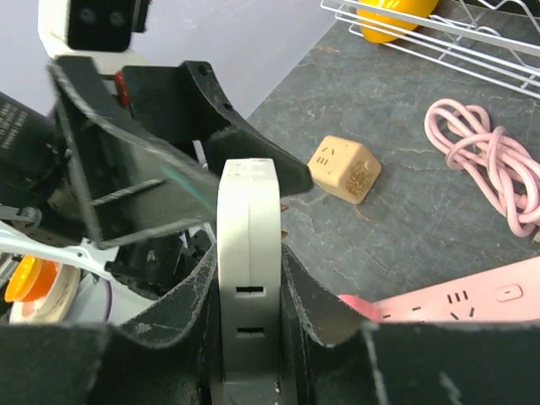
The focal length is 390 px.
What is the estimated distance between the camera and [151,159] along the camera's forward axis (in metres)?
0.175

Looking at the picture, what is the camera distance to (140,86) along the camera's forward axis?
22.8cm

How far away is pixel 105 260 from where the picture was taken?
46.0 centimetres

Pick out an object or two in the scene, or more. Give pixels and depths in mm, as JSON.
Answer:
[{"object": "white plug adapter", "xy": [247, 289], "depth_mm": 107}]

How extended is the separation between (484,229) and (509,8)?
206mm

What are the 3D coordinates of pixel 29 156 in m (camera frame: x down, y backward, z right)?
(-0.030, -0.252, -0.158)

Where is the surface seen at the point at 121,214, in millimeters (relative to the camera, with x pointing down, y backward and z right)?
(6, -199, -76)

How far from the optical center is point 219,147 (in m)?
0.234

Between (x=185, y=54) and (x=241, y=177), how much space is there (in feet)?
2.038

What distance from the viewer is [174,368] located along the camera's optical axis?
2.37 inches

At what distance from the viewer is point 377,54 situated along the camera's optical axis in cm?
56.0

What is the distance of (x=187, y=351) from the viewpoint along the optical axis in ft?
0.231

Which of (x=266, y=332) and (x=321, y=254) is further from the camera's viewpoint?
(x=321, y=254)

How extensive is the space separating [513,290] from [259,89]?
0.569 meters

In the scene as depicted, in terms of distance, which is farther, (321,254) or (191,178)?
(321,254)

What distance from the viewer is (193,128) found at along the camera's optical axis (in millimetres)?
247

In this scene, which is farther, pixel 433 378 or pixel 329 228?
pixel 329 228

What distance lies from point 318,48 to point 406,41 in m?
0.173
